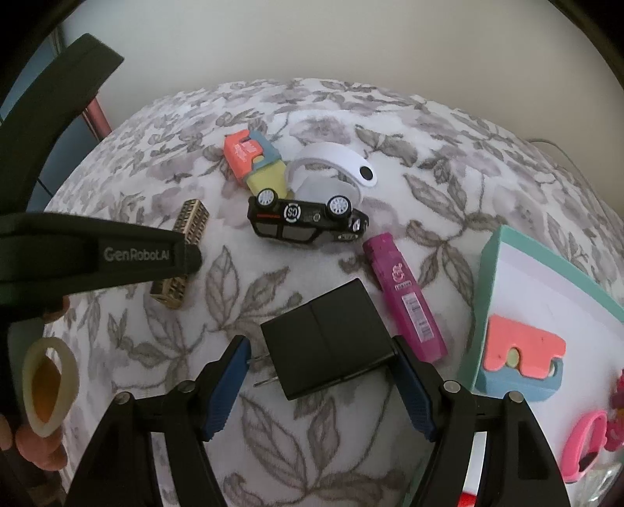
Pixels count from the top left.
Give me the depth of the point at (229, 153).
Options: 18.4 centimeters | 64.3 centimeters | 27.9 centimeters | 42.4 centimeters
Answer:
18.4 centimeters
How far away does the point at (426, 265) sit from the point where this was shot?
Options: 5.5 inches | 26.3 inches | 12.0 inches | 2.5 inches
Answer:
5.5 inches
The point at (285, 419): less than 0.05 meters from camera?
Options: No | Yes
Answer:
No
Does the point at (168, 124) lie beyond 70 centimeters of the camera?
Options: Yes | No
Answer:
No
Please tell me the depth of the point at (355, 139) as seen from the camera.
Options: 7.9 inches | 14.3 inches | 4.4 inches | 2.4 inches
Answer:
7.9 inches
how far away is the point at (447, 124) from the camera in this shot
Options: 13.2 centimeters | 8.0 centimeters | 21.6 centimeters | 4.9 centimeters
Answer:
21.6 centimeters
